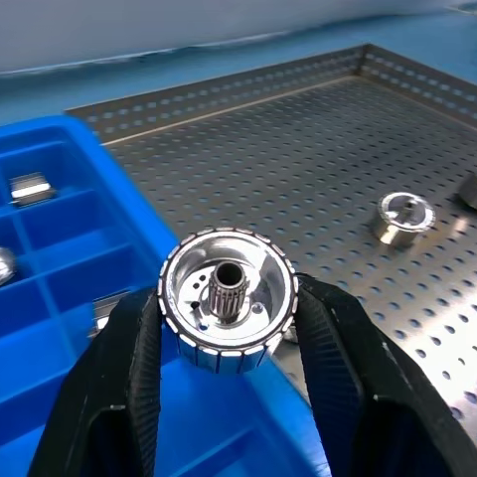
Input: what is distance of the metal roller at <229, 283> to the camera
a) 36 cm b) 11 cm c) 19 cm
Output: b) 11 cm
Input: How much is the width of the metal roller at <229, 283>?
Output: 4 cm
